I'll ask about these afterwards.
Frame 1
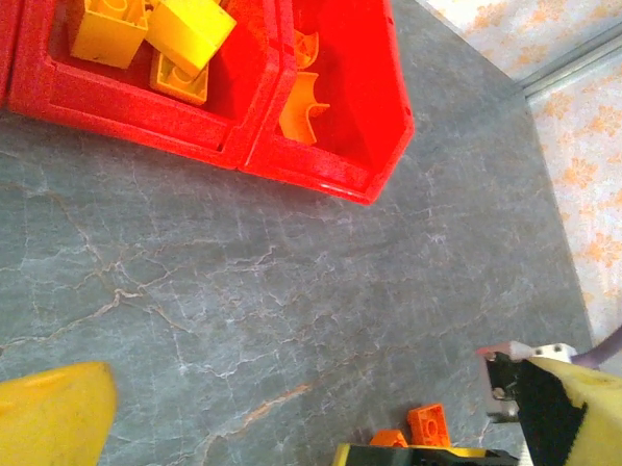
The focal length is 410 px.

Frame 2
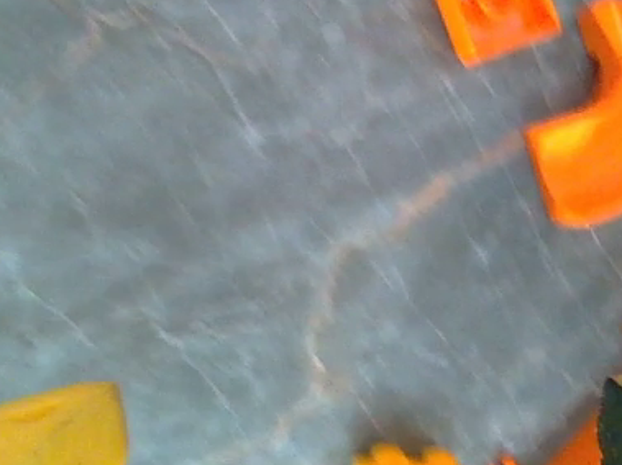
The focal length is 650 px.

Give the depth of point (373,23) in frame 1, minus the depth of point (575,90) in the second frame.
0.135 m.
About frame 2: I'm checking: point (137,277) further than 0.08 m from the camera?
Yes.
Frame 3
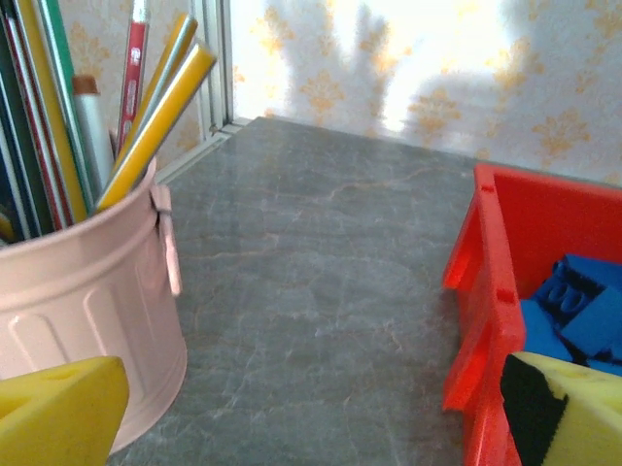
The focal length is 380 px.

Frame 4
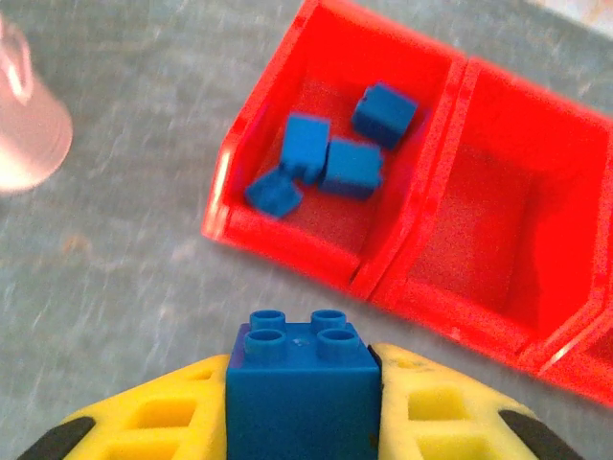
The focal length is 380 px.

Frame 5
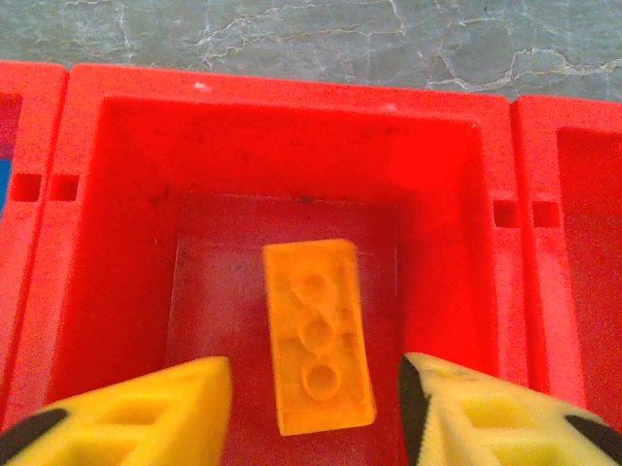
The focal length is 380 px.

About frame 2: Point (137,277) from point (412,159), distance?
0.087 m.
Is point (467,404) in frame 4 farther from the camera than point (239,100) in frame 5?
No.
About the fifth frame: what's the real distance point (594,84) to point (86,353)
0.255 m.
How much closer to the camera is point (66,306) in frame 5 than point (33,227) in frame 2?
0.089 m.
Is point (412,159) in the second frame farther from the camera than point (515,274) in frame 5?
Yes.
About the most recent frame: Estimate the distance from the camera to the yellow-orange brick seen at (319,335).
0.118 m.
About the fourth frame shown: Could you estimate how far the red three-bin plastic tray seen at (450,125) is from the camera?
0.241 m.
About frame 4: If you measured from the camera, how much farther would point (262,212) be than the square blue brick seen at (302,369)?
0.191 m.
